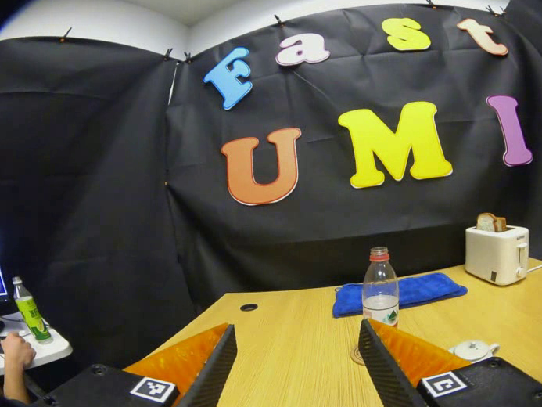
Input: Point to any table.
Output: (285, 398)
Input: Find a toaster and give the pixel.
Output: (497, 253)
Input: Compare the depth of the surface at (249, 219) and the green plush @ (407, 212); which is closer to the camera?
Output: not visible
